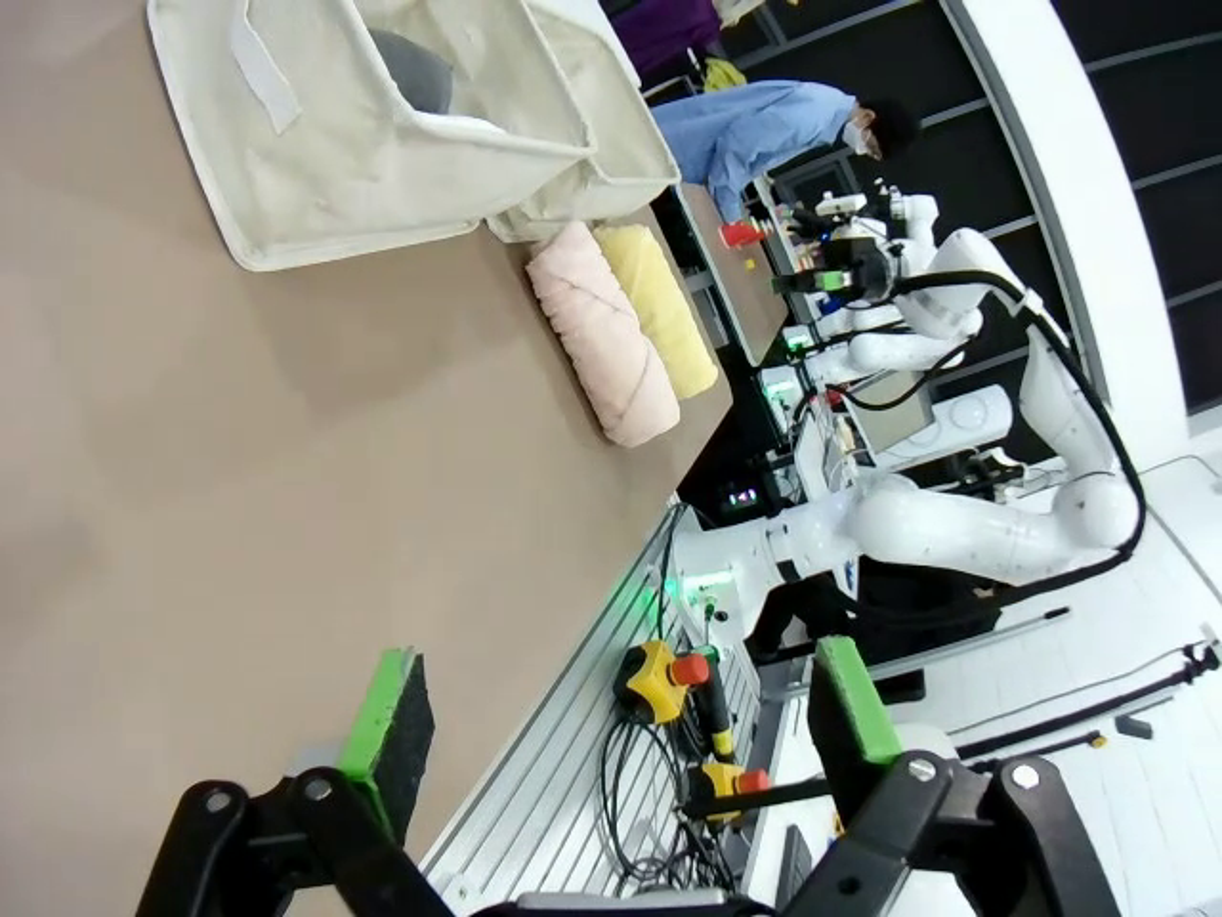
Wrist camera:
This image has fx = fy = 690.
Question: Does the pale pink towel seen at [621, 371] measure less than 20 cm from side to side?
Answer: yes

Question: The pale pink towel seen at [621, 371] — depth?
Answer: 62.9 cm

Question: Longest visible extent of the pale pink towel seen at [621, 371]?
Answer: 20.5 cm

